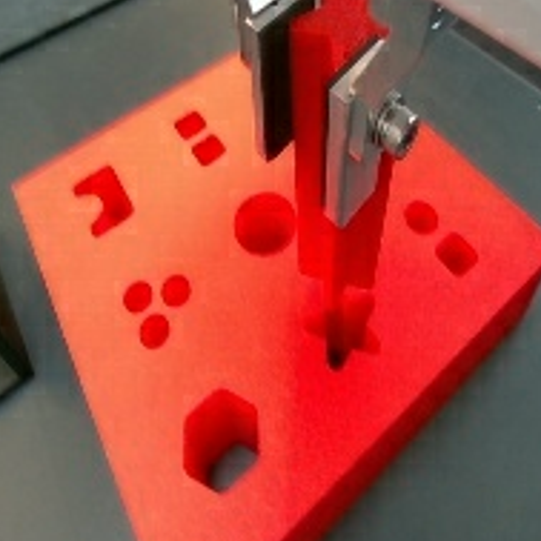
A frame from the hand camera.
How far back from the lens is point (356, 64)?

roughly 11.8 centimeters

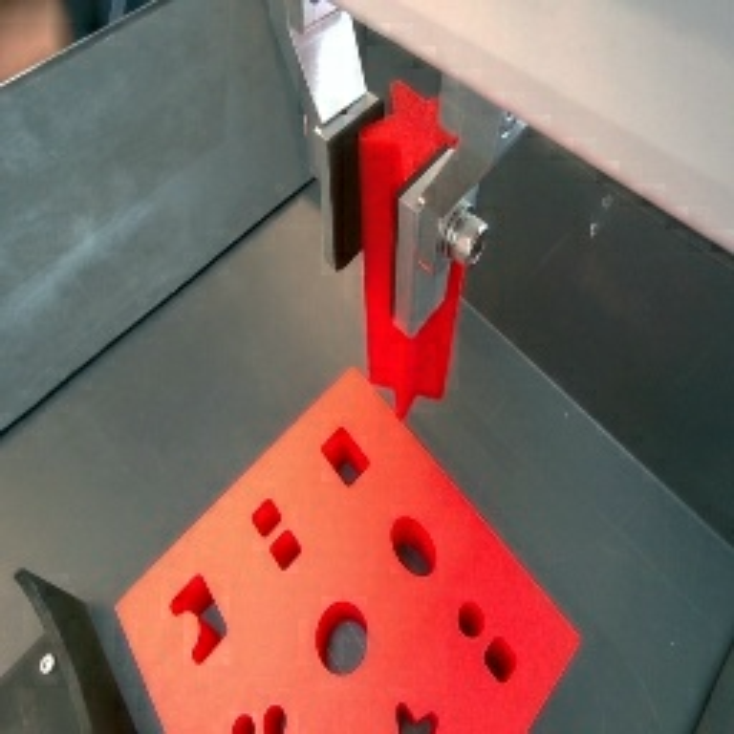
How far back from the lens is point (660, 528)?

roughly 36.8 centimeters

